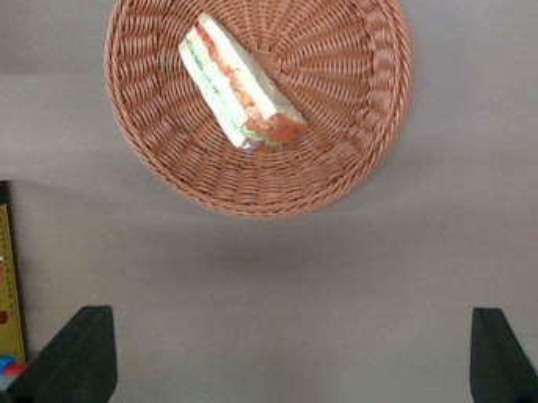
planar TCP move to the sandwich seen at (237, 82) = 79 mm left / 25 mm up.
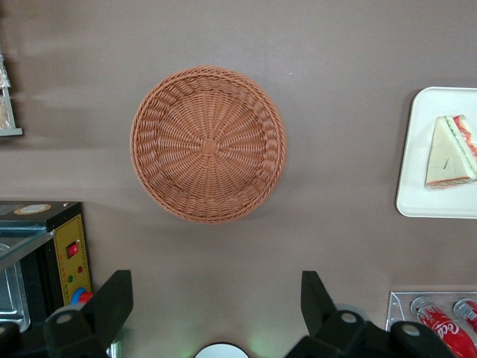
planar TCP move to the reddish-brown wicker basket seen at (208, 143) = 50 mm left / 60 mm up.
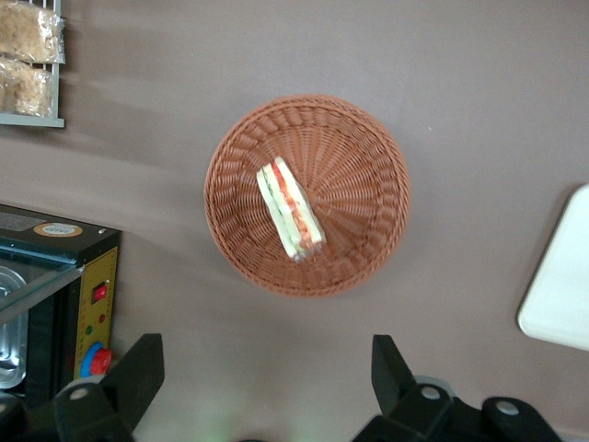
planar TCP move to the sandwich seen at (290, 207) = 5 mm right / 24 mm up.
